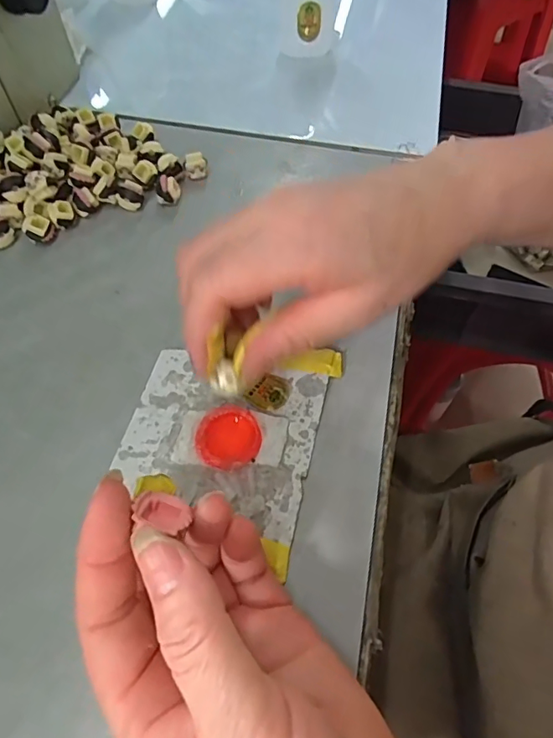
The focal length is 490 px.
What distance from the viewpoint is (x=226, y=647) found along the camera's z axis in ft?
0.45

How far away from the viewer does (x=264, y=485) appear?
0.23 m

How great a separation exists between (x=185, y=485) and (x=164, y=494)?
5.4 cm

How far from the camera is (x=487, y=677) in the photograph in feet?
0.83

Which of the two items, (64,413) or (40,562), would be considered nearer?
(40,562)

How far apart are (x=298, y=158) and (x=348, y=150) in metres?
0.04

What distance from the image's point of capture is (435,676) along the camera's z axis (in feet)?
0.93

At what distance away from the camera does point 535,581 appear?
25.4cm

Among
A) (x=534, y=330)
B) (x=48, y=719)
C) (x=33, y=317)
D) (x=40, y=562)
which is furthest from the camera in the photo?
(x=534, y=330)

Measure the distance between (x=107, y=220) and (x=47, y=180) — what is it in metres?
0.04

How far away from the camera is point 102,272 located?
289 millimetres

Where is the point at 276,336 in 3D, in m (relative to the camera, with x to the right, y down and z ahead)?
(0.000, -0.013, 0.205)

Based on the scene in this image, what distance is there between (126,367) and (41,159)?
0.15 meters

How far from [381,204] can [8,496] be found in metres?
0.20

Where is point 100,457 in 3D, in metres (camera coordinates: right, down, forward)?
(-0.082, 0.042, 0.230)

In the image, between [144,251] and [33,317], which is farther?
[144,251]

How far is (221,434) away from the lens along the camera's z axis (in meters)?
0.23

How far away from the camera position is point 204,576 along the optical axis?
0.15 metres

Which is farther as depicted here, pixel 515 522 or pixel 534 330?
pixel 534 330

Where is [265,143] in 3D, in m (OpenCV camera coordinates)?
(-0.008, -0.159, 0.347)

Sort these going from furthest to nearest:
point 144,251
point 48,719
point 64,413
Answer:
point 144,251, point 64,413, point 48,719

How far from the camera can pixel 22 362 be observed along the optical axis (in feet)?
0.85

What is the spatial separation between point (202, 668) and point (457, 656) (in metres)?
0.22
